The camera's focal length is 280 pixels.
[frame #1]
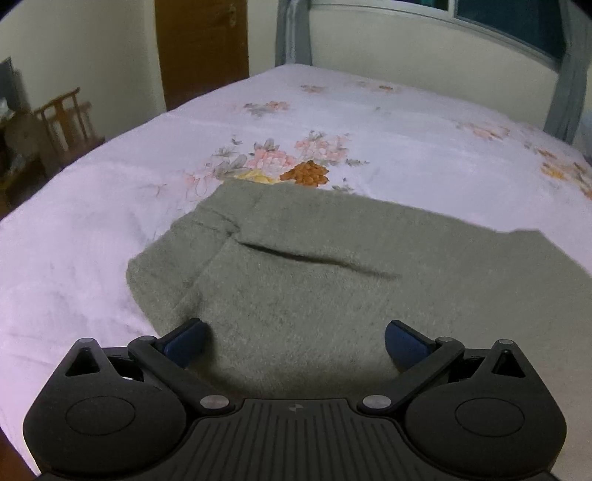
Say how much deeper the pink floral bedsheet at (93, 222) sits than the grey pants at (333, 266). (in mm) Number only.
70
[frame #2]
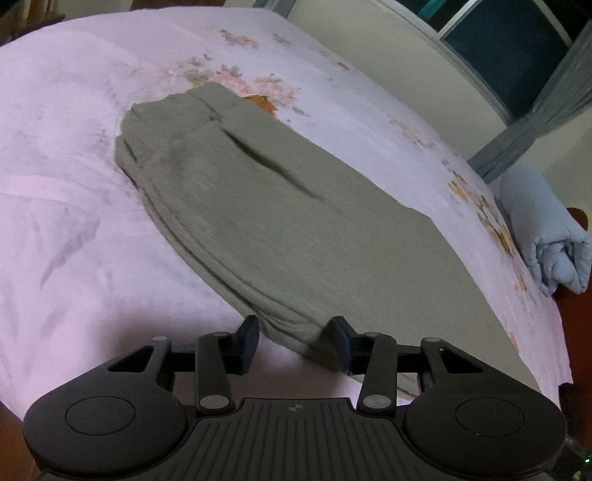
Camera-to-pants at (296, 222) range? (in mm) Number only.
217
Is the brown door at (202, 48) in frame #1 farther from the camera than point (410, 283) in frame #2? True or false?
True.
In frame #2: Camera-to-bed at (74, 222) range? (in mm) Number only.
132
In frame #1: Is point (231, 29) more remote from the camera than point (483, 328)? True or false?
True.
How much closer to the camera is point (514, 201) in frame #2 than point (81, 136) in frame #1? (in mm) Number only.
329
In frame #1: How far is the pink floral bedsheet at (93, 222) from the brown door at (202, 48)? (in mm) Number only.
1901
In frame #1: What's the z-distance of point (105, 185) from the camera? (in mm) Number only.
306
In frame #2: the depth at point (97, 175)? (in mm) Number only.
157
